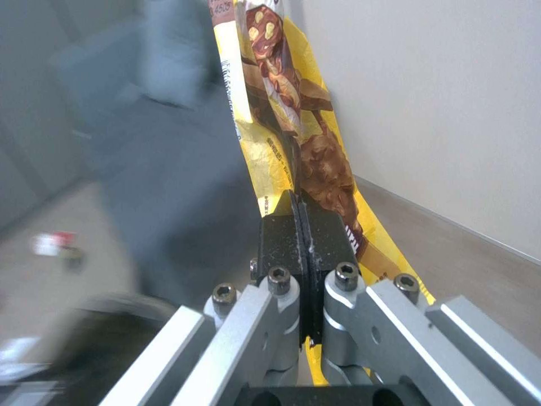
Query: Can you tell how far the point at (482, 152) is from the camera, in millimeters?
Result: 690 mm
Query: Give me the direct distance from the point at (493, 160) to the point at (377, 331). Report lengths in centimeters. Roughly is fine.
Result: 80 cm
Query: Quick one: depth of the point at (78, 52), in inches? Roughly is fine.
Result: 56 in
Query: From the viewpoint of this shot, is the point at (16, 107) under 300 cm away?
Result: Yes
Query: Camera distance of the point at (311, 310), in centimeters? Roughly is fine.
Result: 10 cm
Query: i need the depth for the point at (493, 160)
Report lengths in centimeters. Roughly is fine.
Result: 68 cm
